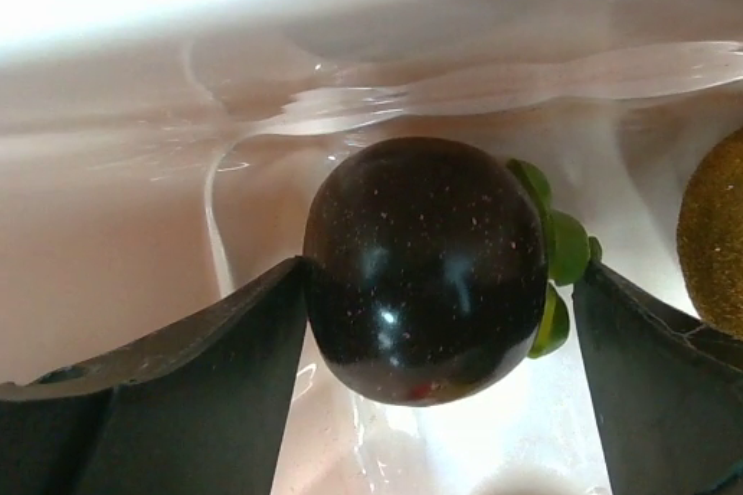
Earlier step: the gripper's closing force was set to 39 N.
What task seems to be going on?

Grasping a piece of fruit

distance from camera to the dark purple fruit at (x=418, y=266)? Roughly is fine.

12 centimeters

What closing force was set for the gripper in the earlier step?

39 N

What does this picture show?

Two dark gripper fingers are closed around a glossy, dark purple mangosteen-like fruit with green sepals, above a shiny, clear plastic-like surface, with part of a brown round object at the right edge.

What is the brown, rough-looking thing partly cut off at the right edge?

A round, fruit-like object

